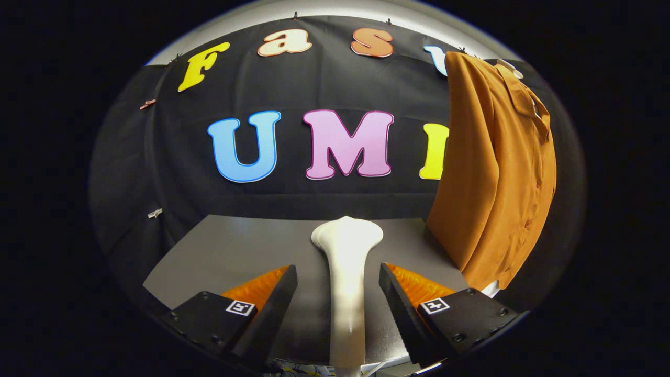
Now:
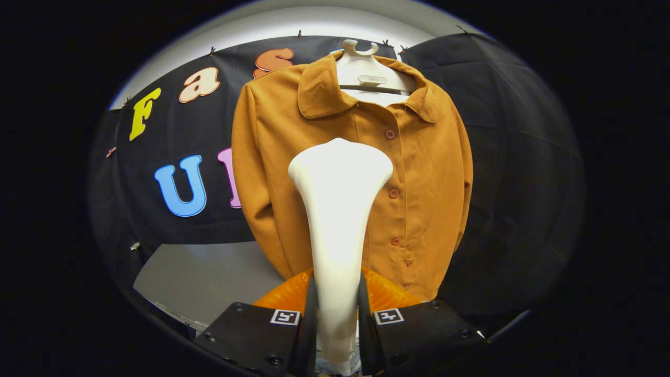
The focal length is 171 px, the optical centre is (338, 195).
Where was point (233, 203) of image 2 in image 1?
[311, 173]
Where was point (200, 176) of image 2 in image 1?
[274, 136]
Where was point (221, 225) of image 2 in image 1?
[287, 197]
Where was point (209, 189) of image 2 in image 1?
[283, 152]
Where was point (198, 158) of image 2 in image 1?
[276, 114]
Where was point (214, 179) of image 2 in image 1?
[293, 142]
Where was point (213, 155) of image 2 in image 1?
[298, 115]
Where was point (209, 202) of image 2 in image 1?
[278, 168]
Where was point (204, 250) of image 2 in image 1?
[305, 228]
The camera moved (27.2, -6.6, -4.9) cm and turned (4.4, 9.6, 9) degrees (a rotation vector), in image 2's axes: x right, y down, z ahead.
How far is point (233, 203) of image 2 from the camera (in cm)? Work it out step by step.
Match in image 1: (311, 173)
Lens distortion: too large to triangulate
Estimated depth ≈ 70.8 cm
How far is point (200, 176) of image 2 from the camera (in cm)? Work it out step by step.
Match in image 1: (274, 136)
Lens distortion: too large to triangulate
Estimated depth ≈ 60.5 cm
